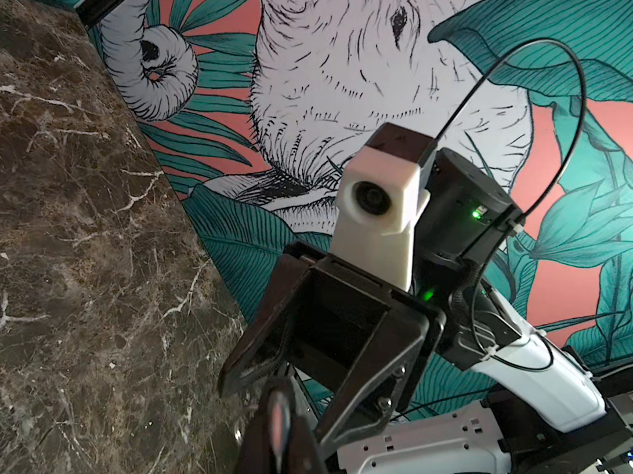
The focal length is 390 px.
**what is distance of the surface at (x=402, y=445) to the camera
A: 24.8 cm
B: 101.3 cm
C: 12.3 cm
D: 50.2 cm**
D

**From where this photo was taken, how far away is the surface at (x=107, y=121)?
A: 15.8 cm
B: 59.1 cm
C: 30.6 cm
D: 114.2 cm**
B

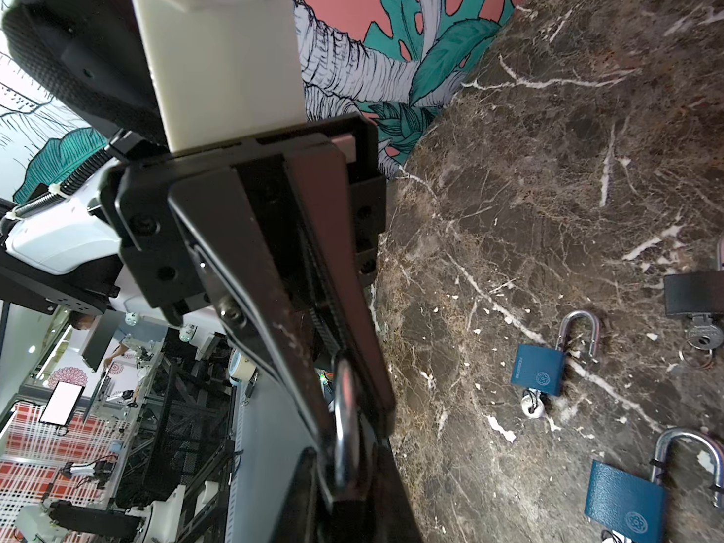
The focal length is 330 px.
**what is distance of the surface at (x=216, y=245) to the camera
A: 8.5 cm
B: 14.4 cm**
A

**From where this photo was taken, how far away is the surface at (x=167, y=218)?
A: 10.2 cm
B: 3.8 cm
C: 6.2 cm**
A

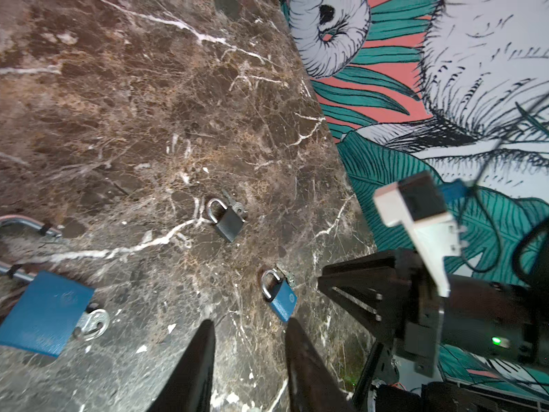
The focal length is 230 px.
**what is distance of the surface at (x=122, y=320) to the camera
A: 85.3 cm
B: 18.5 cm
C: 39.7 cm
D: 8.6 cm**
B

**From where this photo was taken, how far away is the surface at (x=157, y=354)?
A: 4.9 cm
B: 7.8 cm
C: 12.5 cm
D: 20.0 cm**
D

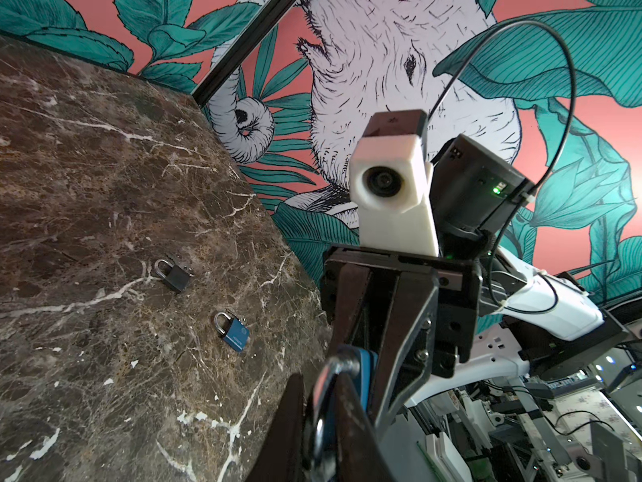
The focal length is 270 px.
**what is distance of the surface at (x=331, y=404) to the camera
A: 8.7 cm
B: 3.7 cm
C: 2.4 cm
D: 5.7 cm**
A

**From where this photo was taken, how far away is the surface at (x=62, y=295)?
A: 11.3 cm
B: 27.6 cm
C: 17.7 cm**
B

